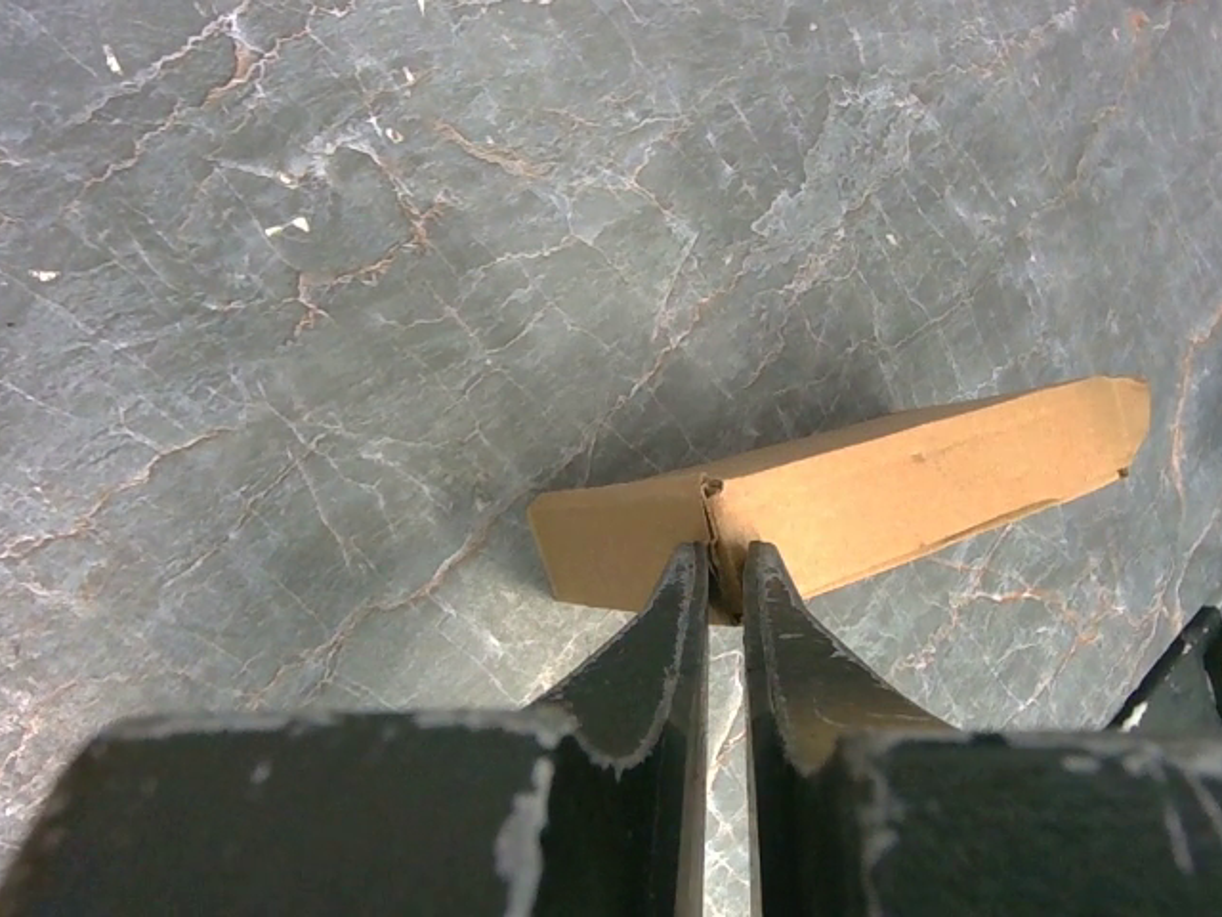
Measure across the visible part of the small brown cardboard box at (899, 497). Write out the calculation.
Physical size ≈ 15.8 cm
Edge pixels: (548, 578), (1140, 442)
Size in the image = √((1140 - 548)² + (578 - 442)²) = 607 px
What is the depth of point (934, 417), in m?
0.187
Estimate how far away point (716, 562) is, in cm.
14.6
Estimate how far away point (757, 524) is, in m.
0.150
